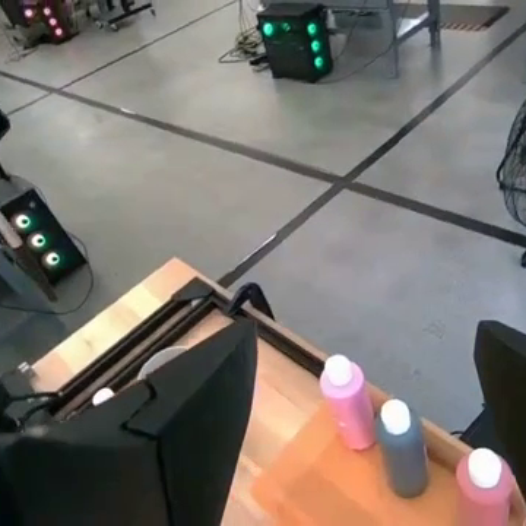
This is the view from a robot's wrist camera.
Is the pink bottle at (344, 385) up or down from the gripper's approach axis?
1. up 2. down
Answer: 2.
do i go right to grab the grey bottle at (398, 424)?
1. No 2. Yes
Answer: 2.
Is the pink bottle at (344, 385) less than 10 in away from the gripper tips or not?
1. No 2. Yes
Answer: 1.
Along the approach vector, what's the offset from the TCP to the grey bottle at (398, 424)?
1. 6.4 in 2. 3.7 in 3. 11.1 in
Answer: 3.
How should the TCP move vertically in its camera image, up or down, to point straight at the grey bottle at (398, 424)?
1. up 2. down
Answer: 2.
